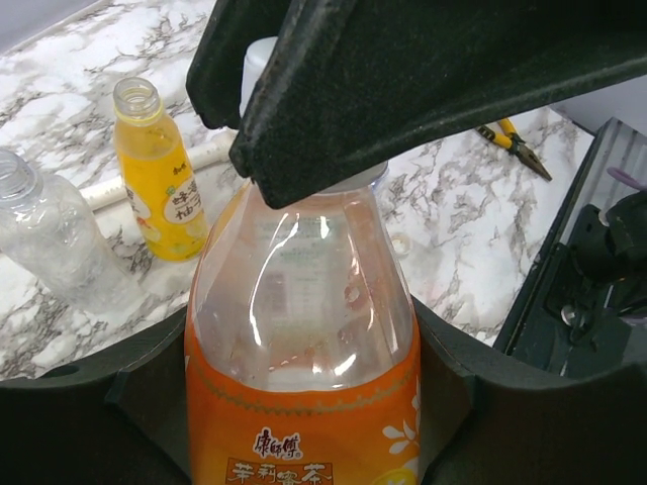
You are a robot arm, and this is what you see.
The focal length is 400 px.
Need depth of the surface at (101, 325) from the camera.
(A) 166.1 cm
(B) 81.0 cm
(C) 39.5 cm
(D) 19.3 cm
(C)
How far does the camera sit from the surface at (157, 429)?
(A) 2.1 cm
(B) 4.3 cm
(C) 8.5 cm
(C)
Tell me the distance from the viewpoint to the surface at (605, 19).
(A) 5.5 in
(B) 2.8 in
(B)
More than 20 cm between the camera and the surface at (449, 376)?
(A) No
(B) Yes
(A)
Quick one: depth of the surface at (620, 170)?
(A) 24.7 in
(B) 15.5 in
(A)
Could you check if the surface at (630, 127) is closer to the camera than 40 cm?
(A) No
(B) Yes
(A)
